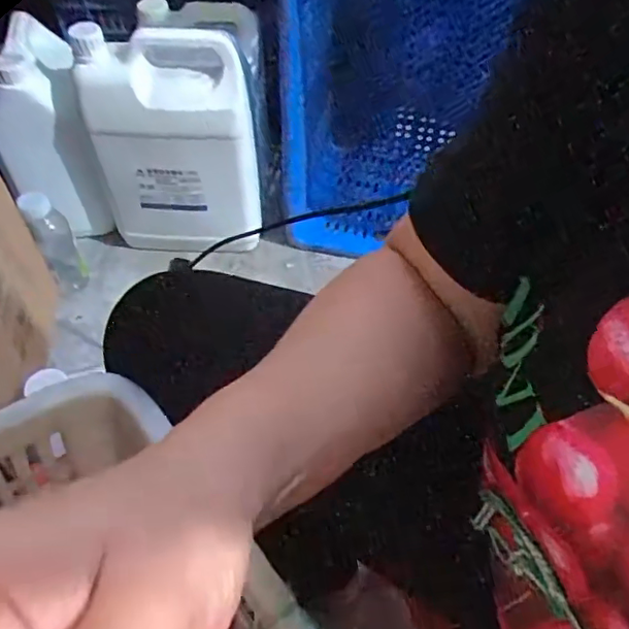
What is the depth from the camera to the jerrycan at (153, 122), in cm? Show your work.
Edges: (165, 28), (165, 250)
Physical span across the line of sight: about 34.0 cm
Span in pixels = 250 - 28 = 222 px
Focal length: about 600 px
Depth = focal length * physical span / span in pixels = 600 * 34.0 / 222 = 91.9 cm
